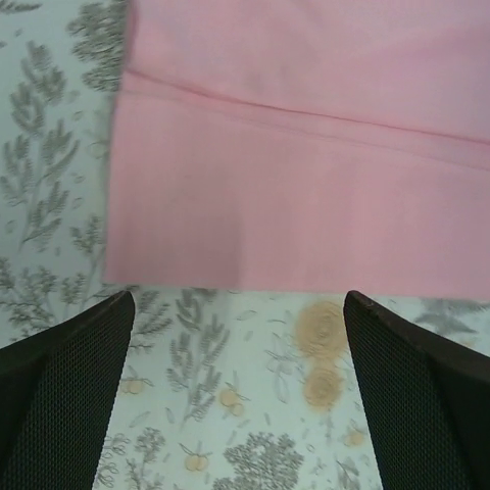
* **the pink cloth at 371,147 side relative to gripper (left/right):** right
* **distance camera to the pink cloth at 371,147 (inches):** 10.6
